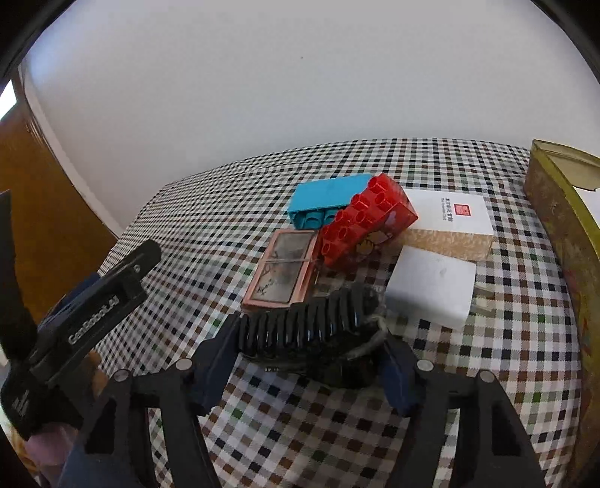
In this image, the depth of the point at [358, 171] is roughly 9.4 inches.
The point at [330, 255] lies at roughly 5.5 inches from the camera.
The z-distance from the camera to the point at [283, 92] is 11.1 inches.
Comparing the point at [398, 380] with the point at [217, 279], the nearer to the camera is the point at [398, 380].
The point at [341, 162] lies at roughly 10.5 inches from the camera.
